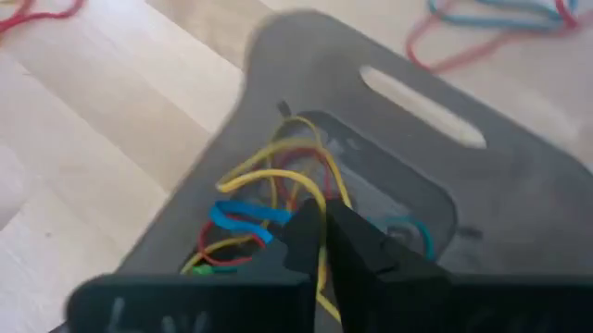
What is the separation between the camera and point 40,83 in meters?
0.218

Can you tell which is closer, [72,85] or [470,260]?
[470,260]

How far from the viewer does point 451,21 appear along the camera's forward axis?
0.618ft

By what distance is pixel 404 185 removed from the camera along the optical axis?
0.176 metres

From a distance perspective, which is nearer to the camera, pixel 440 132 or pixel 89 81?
pixel 440 132

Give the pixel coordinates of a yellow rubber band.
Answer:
(321, 205)

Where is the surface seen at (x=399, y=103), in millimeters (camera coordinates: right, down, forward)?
(64, -37, 185)

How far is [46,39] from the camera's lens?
0.224 metres

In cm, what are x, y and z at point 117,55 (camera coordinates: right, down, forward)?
(-12.8, -7.7, 21.4)

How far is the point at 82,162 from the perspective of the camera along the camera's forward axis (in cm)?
20.4

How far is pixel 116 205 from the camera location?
0.195 metres

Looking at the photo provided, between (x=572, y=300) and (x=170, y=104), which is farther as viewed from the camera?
(x=170, y=104)

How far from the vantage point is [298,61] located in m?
0.132

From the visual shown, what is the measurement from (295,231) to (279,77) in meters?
0.085

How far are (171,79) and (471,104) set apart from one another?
182mm

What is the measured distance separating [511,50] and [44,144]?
31.5cm

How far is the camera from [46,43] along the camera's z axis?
0.731 ft

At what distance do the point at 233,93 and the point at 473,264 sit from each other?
0.176 meters
